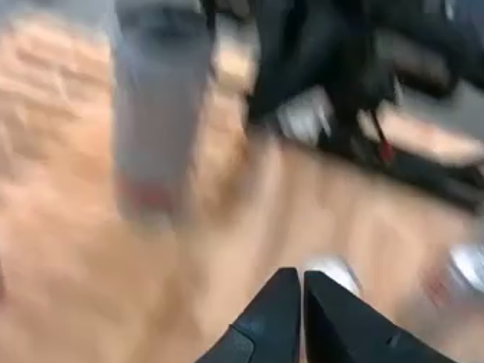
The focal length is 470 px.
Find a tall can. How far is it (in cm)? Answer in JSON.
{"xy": [163, 38], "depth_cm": 24.2}
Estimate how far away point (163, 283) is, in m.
0.323
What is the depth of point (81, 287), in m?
0.306
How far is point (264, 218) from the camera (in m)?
0.600
